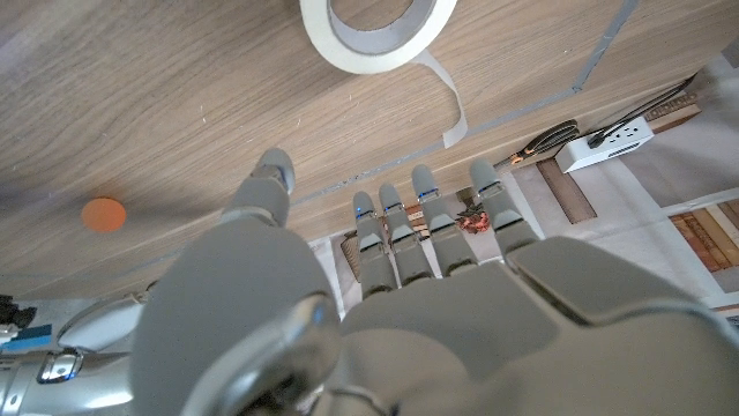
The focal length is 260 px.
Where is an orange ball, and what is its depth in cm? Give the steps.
Pixel: (103, 214)
Edge pixels: (103, 197), (103, 232)
Apparent size = 232 - 197 = 35 px
True size ≈ 4.5 cm
Depth = focal length * true size / apparent size = 260 * 4.5 / 35 = 33.4 cm
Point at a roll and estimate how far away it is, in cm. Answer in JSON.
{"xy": [379, 27], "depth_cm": 22.0}
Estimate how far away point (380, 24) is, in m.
0.218
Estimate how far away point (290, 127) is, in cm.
31.0
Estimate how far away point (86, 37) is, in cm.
18.1
